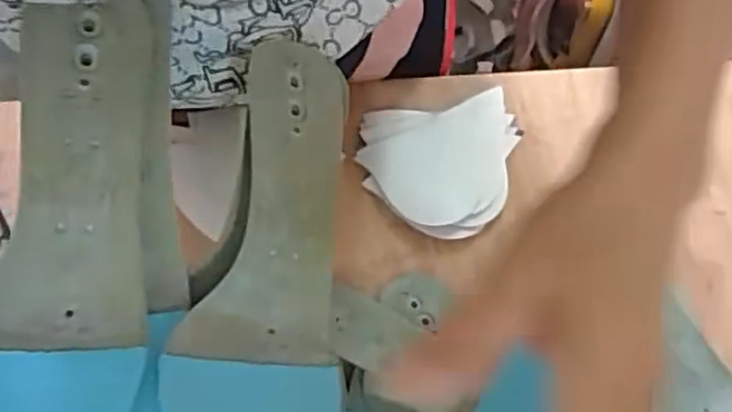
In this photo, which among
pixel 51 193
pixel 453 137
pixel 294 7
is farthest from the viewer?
pixel 453 137

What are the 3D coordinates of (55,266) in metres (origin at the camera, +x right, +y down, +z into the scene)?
(-0.131, 0.025, 0.305)

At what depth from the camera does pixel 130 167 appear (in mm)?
313

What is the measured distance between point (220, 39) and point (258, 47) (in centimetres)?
1.9

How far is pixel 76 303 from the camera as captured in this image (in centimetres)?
30.8

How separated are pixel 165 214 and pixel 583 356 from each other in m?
0.189

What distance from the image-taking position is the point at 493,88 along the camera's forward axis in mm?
598

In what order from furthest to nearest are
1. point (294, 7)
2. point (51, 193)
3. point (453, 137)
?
1. point (453, 137)
2. point (294, 7)
3. point (51, 193)

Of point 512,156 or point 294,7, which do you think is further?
point 512,156

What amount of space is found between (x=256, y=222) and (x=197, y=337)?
0.058 m

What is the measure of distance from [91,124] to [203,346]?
0.108 m

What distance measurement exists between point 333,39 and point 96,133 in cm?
14.3

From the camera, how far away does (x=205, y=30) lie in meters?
0.354

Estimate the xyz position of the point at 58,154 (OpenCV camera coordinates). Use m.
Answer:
(-0.130, -0.022, 0.304)

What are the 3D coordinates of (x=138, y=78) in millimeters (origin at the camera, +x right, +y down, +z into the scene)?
(-103, -58, 325)

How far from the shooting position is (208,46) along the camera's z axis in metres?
0.369

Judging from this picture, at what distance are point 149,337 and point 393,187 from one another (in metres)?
0.284

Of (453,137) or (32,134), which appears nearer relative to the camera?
(32,134)

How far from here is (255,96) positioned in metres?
0.354

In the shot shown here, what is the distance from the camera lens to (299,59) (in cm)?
37.8

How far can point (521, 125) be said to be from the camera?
598 millimetres

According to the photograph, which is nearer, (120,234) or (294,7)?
(120,234)

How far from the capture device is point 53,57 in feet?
1.022
